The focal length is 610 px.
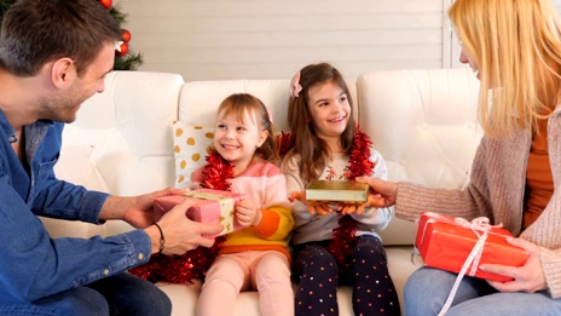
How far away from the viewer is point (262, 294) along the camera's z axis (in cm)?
178

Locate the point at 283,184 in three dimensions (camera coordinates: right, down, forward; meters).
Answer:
(0.01, 0.09, 2.12)

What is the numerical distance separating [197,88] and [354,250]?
917 mm

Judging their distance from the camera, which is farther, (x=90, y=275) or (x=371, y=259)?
(x=371, y=259)

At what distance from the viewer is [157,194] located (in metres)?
1.85

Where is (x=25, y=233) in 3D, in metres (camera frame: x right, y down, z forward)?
(-0.53, 0.16, 1.28)

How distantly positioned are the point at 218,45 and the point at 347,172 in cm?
259

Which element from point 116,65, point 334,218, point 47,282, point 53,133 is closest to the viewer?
point 47,282

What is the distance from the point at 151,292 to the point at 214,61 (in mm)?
3064

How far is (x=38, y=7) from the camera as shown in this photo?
137 centimetres

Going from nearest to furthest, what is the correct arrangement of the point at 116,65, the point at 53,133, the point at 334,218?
1. the point at 53,133
2. the point at 334,218
3. the point at 116,65

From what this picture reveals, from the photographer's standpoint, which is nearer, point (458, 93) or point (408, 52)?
point (458, 93)

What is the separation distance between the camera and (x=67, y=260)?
1334 millimetres

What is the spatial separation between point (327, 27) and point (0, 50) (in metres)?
3.24

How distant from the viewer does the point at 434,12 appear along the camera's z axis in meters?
4.37

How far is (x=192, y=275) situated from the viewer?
6.46 feet

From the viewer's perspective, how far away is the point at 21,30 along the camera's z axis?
1.35 meters

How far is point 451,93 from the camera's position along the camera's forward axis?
2325 mm

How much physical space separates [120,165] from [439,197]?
4.07 ft

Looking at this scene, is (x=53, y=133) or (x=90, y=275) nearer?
(x=90, y=275)

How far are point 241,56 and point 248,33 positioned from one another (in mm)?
177

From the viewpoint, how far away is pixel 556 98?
1.48 metres

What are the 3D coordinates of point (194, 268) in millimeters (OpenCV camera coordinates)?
(-278, 355, 1972)
